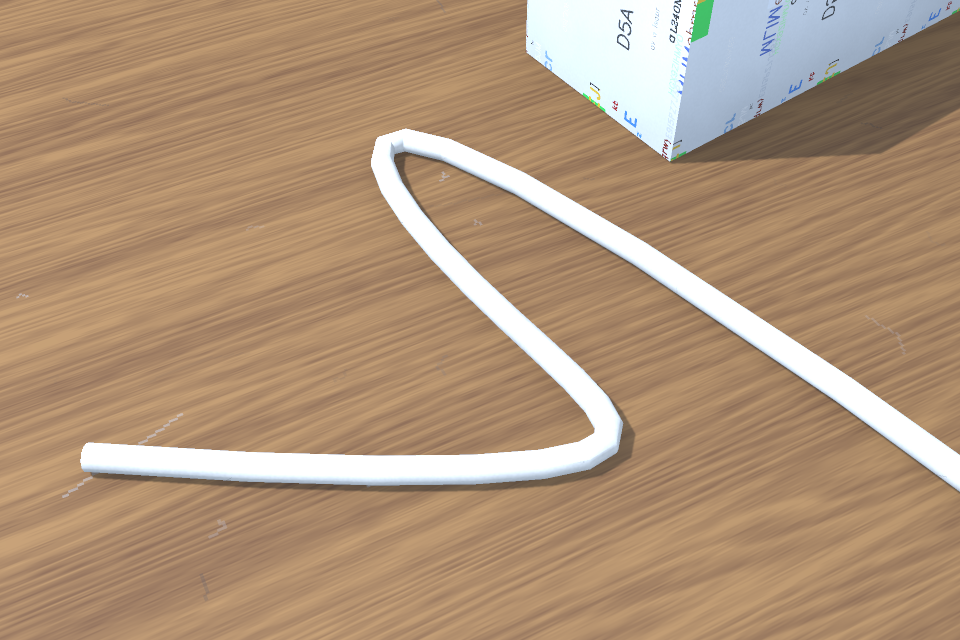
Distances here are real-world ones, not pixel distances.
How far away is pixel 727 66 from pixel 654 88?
0.81 inches

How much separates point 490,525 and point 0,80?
0.732ft

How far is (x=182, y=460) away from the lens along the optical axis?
0.228 m

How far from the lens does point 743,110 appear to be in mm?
308

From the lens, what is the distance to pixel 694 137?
301 millimetres

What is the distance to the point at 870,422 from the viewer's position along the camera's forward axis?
0.237 meters

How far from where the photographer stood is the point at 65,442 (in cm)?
23.8

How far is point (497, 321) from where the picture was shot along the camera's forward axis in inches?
10.10

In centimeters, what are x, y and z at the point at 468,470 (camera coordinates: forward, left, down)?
(22.6, 0.2, 3.3)

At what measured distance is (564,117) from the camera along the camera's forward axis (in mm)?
317

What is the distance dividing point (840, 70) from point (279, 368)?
20.1cm

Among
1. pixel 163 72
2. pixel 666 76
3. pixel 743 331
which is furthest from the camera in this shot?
pixel 163 72

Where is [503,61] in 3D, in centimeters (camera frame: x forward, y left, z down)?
(33.6, -0.8, -8.3)

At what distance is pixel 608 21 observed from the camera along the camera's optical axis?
296mm

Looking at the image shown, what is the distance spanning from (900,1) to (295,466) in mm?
237

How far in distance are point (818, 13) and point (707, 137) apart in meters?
0.047

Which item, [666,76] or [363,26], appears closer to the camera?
[666,76]

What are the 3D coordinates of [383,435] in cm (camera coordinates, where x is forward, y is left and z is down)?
(23.9, 2.2, 2.7)

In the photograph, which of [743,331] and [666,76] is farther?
[666,76]

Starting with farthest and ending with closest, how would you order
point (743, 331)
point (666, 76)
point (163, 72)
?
1. point (163, 72)
2. point (666, 76)
3. point (743, 331)

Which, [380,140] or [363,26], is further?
[363,26]

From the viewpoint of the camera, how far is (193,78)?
0.331 meters

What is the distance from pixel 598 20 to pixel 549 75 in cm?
3.5
